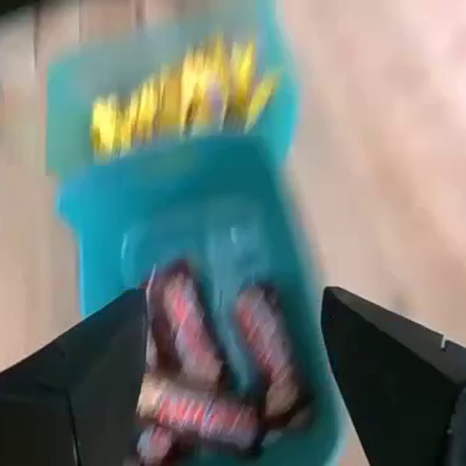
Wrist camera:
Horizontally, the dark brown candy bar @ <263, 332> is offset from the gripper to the right.
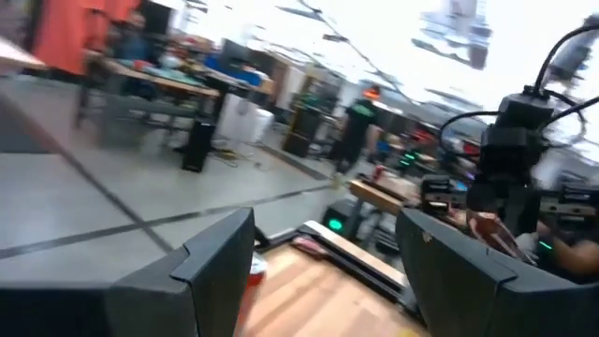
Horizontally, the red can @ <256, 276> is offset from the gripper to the left.
